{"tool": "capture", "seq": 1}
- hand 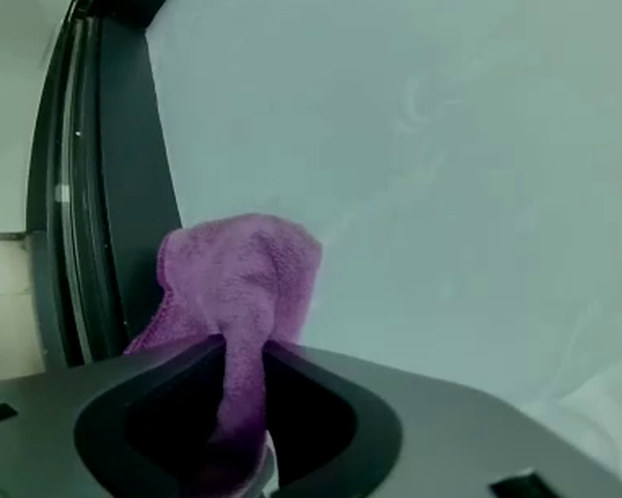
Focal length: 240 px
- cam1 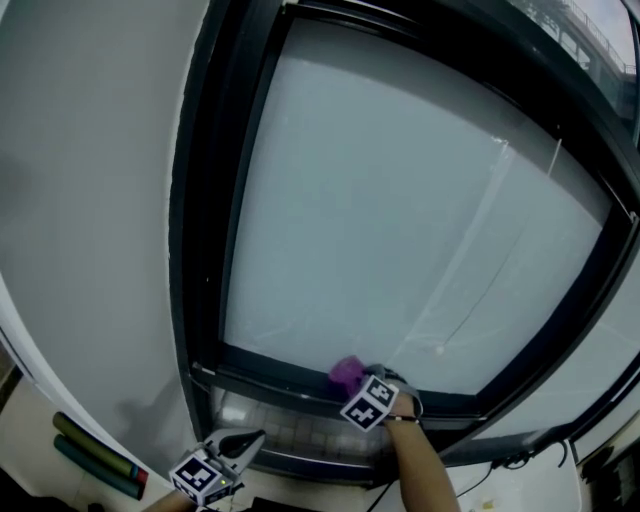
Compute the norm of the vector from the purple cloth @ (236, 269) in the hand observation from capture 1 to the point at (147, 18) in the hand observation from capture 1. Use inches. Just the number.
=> 11.7
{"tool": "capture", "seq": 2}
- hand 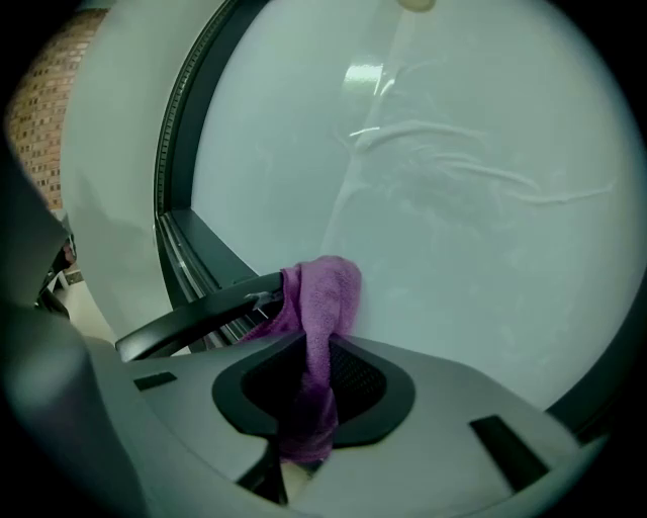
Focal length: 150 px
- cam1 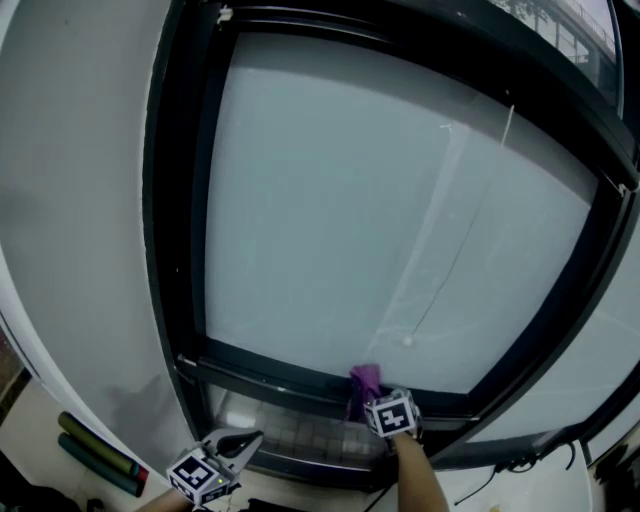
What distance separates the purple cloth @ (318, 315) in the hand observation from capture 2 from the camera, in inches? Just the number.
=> 4.3
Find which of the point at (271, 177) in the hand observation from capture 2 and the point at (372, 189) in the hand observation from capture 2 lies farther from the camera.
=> point at (271, 177) in the hand observation from capture 2
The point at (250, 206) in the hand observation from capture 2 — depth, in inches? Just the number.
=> 7.1
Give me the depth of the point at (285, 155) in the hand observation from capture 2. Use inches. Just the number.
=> 5.3
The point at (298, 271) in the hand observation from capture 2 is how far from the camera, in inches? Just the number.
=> 4.9
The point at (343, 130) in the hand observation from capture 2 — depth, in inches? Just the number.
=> 4.0
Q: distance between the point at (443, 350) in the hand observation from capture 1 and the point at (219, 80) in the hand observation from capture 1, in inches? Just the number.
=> 7.8
